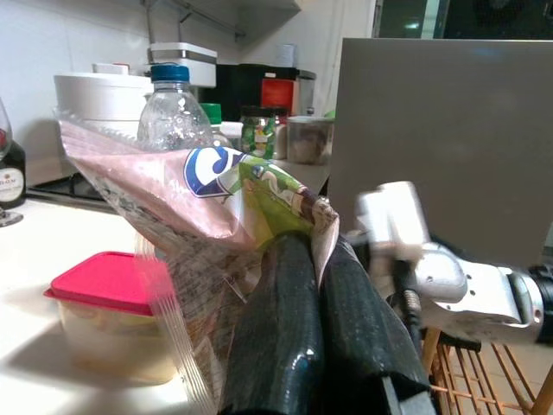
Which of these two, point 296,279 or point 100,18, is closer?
point 296,279

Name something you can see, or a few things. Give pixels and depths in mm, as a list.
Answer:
- pink lid (109, 280): 242 mm

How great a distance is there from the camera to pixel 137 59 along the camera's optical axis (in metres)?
0.918

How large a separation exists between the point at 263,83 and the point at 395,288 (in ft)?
3.220

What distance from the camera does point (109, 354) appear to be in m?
0.245

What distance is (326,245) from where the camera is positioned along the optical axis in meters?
0.076

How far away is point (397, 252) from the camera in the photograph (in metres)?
0.205

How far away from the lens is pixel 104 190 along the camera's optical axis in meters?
0.118

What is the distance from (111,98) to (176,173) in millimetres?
572

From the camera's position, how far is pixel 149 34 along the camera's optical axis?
945 mm

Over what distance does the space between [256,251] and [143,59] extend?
1.000 meters

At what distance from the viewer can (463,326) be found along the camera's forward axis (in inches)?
10.27

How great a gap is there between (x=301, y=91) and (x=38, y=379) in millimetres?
1098

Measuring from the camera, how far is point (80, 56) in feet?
2.506

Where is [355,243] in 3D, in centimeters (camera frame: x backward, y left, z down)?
(-21.6, -4.7, 2.0)

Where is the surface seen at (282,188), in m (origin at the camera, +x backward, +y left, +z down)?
(-0.092, -0.001, -0.006)

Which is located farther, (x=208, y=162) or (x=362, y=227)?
(x=362, y=227)

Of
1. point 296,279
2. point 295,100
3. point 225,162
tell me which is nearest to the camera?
point 296,279
